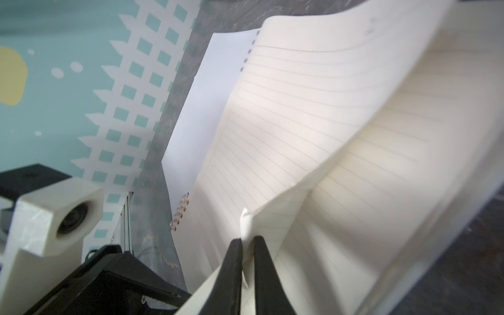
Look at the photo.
In this image, the lined page at 408,160 sits on the gripper's right.
Only counting the approach direction, the notebook at 412,130 is forward of the fingertip plane by 1.7 centimeters.
The lateral offset of the notebook at 412,130 from the gripper fingertips is 7.7 centimeters right.
Counting only the direction the gripper points, the lined page at 408,160 is ahead of the jaw tips by 1.0 centimeters.
To line up on the lined page at 408,160, the camera view shows the gripper should go up.
